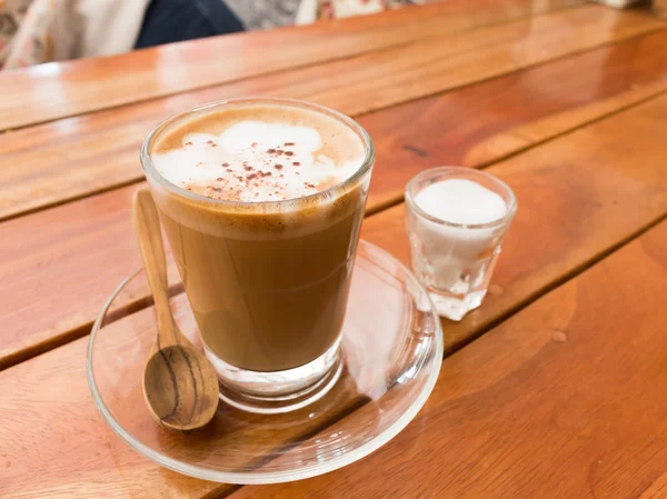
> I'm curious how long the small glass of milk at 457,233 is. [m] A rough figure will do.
It comes to about 0.07 meters.
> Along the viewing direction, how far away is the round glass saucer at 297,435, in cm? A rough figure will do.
I'd estimate 34 centimeters.
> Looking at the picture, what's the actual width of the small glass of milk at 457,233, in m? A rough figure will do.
Approximately 0.04 meters.
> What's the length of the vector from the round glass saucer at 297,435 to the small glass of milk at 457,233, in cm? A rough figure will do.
That's roughly 11 centimeters.
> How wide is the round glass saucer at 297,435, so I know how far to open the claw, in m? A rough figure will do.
Looks like 0.13 meters.
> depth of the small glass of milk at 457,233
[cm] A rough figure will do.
Close to 39 centimeters.
